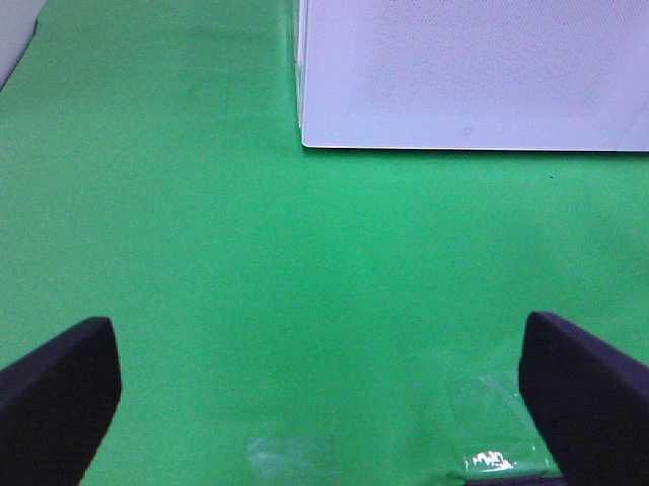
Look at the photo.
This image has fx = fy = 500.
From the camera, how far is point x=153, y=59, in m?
0.673
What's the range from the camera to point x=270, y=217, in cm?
49.8
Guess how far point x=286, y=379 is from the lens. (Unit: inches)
15.3
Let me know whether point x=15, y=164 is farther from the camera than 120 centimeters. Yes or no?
no
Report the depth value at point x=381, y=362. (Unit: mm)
401
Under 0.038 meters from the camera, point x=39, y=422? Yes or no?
no
